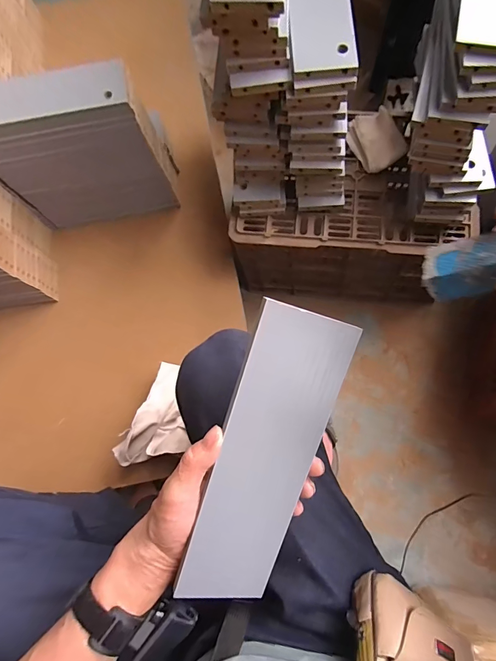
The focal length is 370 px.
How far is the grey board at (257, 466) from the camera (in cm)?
30.9
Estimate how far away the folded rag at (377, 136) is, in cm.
68.6
